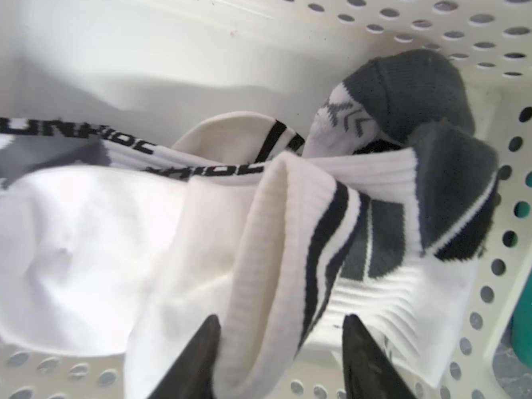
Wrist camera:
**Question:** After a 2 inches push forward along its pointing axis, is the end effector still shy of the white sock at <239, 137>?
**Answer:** yes

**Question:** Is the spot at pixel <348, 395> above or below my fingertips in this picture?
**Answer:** below

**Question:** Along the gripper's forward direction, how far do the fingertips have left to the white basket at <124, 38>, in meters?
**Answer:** 0.096 meters

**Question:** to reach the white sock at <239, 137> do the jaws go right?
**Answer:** no

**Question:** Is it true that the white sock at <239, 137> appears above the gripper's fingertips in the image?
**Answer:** yes

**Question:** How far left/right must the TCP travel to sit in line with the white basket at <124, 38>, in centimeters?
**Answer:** 8.4 centimeters to the left

